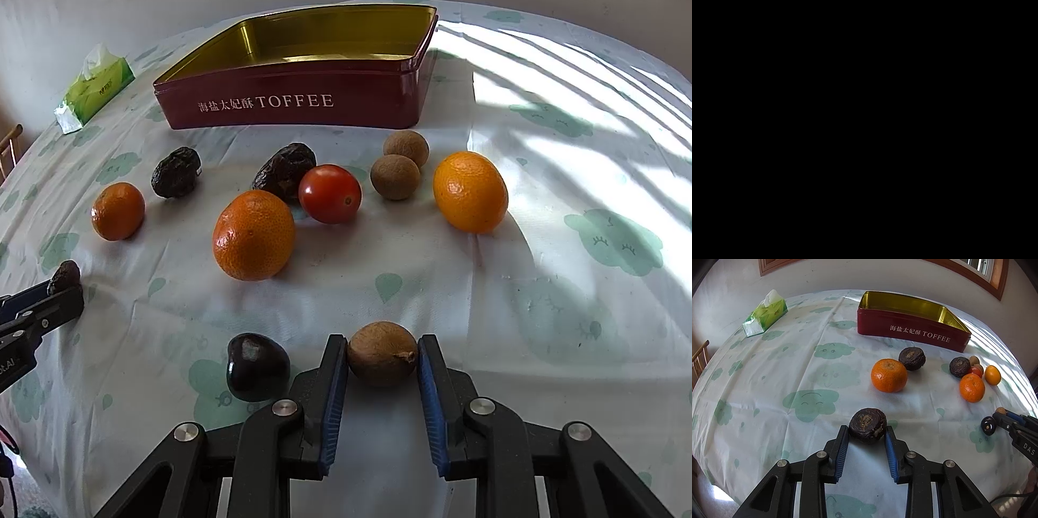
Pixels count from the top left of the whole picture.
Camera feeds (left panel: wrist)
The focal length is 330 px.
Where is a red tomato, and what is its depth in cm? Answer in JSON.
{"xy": [330, 194], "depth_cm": 14.9}
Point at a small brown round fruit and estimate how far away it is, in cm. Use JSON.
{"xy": [383, 354], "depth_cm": 11.0}
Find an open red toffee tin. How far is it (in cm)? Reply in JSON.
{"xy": [298, 105], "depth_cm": 20.8}
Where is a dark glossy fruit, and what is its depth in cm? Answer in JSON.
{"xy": [257, 366], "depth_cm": 10.9}
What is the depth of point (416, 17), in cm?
26.7
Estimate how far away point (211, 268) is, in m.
0.16
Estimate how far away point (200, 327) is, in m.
0.14
